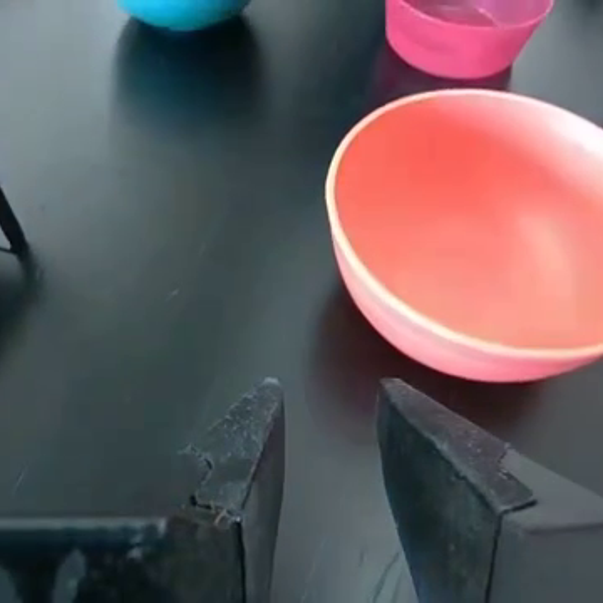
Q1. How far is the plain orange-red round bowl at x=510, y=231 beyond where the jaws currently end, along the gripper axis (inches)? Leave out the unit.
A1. 7.8

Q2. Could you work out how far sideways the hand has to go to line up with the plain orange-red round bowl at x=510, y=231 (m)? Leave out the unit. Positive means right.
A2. 0.114

